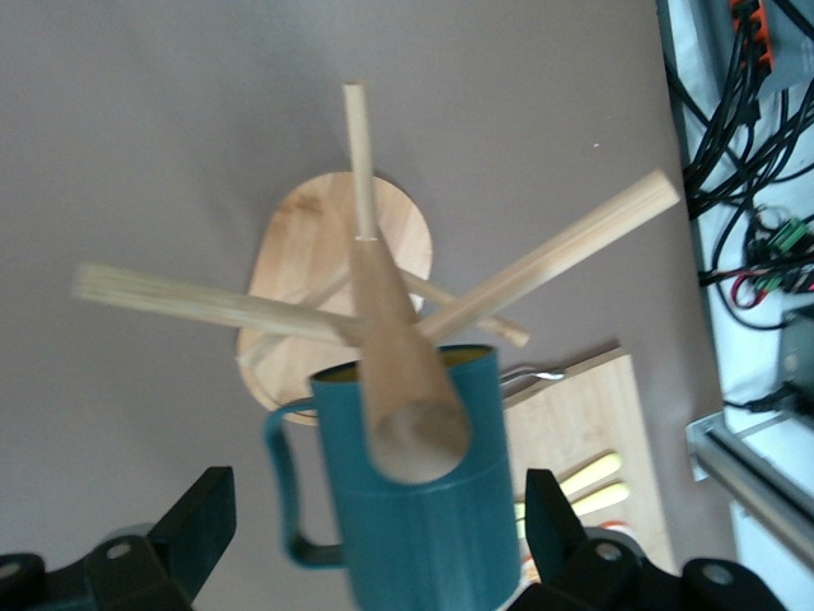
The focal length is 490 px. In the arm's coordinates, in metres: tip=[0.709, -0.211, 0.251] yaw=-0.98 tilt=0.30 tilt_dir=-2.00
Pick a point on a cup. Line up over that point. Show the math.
Cup: at (419, 509)
Where the gripper would land: (380, 497)
Error right in the picture ≈ 0.009 m
Error up in the picture ≈ 0.017 m, after correcting for the viewing angle (in raw pixels, the point is below the landing spot)
Picture right, in the arm's axes = (cos(yaw), sin(yaw)) = (cos(-0.98), sin(-0.98)) = (0.557, -0.830)
Picture up, in the arm's axes = (-sin(yaw), cos(yaw)) = (0.830, 0.557)
Move = error right * picture right + error up * picture up = 0.009 * (0.557, -0.830) + 0.017 * (0.830, 0.557) = (0.019, 0.002) m
Target = tip + move = (0.709, -0.211) + (0.019, 0.002) = (0.728, -0.209) m
Length of the move = sqrt(0.019^2 + 0.002^2) = 0.019 m
Lined up before moving (within 0.02 m)? 0.019 < 0.02, so yes
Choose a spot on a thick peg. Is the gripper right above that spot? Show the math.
Thick peg: at (408, 406)
Where the gripper would land: (380, 497)
Error right in the picture ≈ 0.005 m
Error up in the picture ≈ 0.056 m
Picture right, in the arm's axes = (cos(yaw), sin(yaw)) = (cos(-0.98), sin(-0.98)) = (0.557, -0.830)
Picture up, in the arm's axes = (-sin(yaw), cos(yaw)) = (0.830, 0.557)
Move = error right * picture right + error up * picture up = 0.005 * (0.557, -0.830) + 0.056 * (0.830, 0.557) = (0.049, 0.027) m
Target = tip + move = (0.709, -0.211) + (0.049, 0.027) = (0.758, -0.184) m
Length of the move = sqrt(0.049^2 + 0.027^2) = 0.056 m
Lined up (within 0.02 m)? 0.056 >= 0.02, so no
